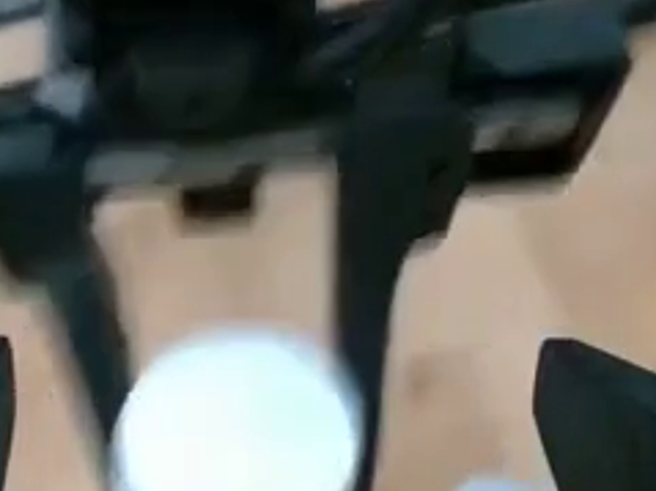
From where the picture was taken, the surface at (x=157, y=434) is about 6 in away.
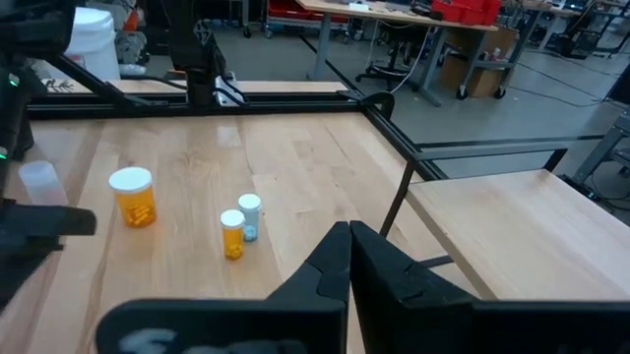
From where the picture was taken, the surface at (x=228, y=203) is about 18 in away.
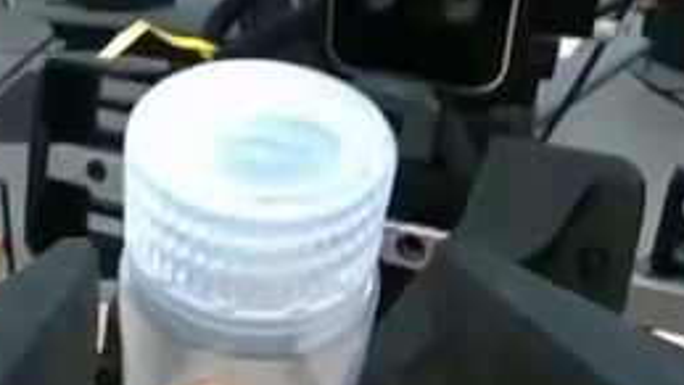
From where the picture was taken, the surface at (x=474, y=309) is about 4 in away.
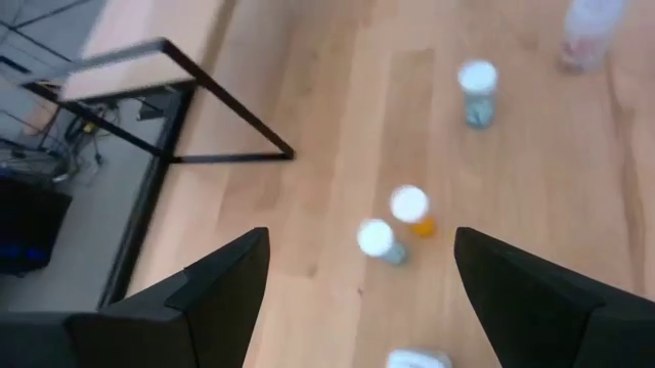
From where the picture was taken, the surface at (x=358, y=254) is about 12 in away.
